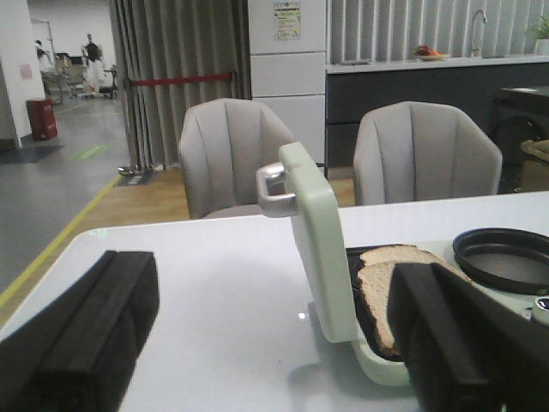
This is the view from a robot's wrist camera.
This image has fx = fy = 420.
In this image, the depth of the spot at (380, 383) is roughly 43.2 cm.
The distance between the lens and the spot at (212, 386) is 48.4 cm.
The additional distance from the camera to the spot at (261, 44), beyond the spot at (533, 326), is 311.8 cm.
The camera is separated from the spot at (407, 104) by 149.7 cm.
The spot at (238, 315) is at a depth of 60.7 cm.
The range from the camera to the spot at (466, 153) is 140.1 cm.
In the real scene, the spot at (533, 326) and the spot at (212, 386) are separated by 47.2 cm, point to point.
